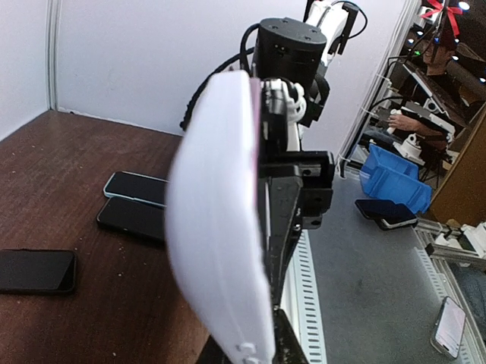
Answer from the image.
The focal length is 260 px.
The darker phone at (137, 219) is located 37.2 centimetres from the end effector's fingertips.
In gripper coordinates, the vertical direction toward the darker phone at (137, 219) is down.
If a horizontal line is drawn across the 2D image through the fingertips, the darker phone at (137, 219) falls above it.
